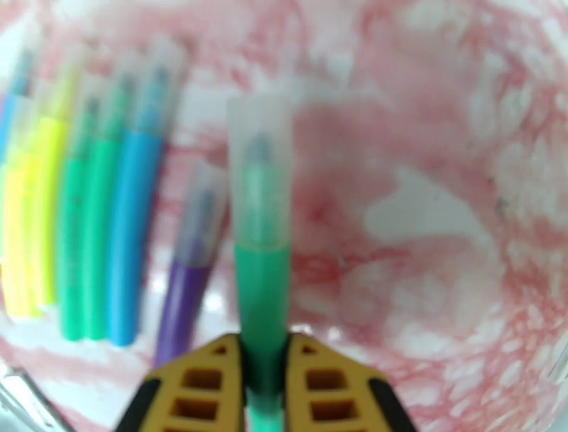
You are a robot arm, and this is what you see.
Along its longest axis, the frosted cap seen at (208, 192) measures 1.5 inches.
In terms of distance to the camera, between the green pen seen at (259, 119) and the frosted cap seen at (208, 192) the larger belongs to the frosted cap.
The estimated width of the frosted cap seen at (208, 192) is 0.6 inches.
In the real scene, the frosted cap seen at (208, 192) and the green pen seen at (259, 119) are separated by 2.0 inches, point to point.
